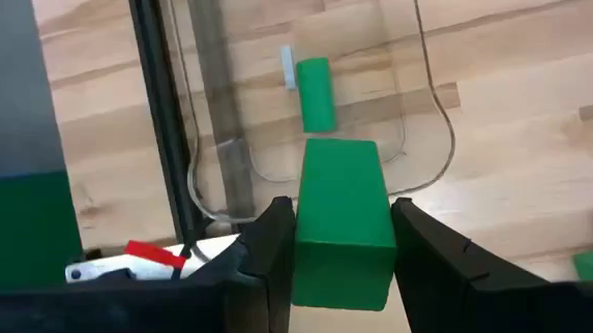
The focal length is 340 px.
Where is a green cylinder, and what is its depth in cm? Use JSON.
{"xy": [313, 68], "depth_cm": 27.5}
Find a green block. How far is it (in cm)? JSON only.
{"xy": [345, 232], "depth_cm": 9.4}
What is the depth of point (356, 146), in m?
0.133
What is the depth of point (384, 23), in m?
0.300
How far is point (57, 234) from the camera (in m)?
1.107
